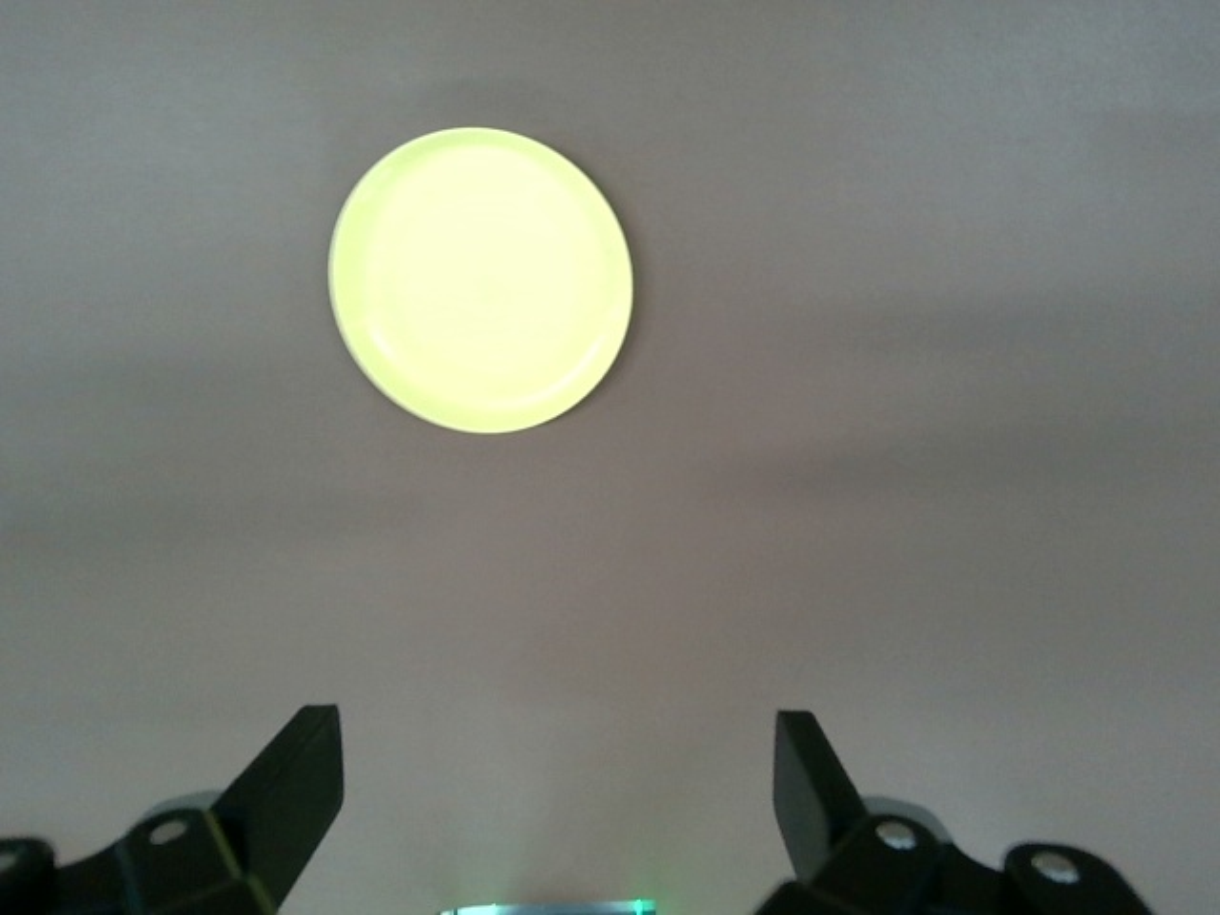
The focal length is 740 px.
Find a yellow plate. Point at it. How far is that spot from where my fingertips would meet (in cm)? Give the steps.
Where the fingertips would meet: at (566, 729), depth ≈ 16.4 cm
Yellow plate: at (481, 258), depth ≈ 46.3 cm
Ahead = object depth − fingertip depth = 46.3 − 16.4 = 29.9 cm
Right of the fingertips ≈ -7.3 cm
Down from the fingertips ≈ -18.7 cm
Total distance = √(ahead² + right² + down²) = √(29.9² + (-7.3)² + (-18.7)²) = 36.0 cm
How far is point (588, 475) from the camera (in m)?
0.515
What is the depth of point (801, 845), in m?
0.127
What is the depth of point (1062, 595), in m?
0.548
